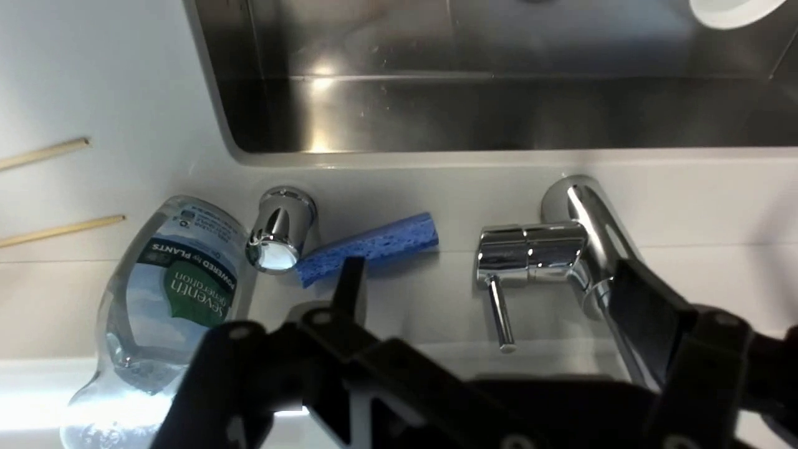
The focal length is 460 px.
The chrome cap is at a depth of 35.0 centimeters.
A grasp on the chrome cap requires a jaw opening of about 4.0 centimeters.
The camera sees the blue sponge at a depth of 34.2 centimeters.
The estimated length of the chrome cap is 7.2 centimeters.
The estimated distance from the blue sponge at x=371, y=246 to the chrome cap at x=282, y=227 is 7.1 centimeters.
